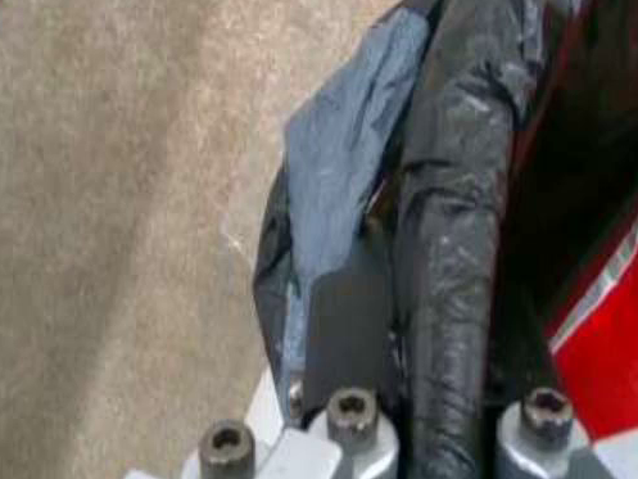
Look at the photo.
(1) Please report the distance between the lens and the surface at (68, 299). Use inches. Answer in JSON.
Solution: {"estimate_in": 16.9}
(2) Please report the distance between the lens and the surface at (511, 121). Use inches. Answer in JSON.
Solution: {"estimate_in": 4.8}
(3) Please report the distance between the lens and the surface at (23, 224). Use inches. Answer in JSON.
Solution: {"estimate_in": 17.1}
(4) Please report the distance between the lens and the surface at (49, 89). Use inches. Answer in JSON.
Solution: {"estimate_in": 18.3}
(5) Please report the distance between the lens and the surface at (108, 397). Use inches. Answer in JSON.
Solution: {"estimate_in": 16.5}
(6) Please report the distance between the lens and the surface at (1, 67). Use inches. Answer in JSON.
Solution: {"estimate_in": 18.1}
